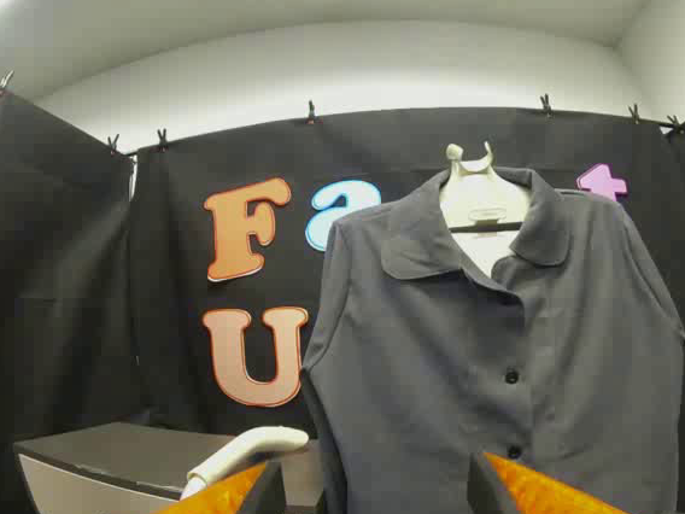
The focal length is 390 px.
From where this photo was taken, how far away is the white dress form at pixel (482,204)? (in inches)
19.3 inches

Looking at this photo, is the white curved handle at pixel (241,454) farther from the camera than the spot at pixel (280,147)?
No

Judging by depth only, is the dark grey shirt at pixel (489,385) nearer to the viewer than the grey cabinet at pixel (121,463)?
Yes

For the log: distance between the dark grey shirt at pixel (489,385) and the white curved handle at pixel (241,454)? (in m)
0.371 meters

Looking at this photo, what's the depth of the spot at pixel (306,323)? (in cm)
108.6 centimeters

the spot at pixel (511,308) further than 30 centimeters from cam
Yes

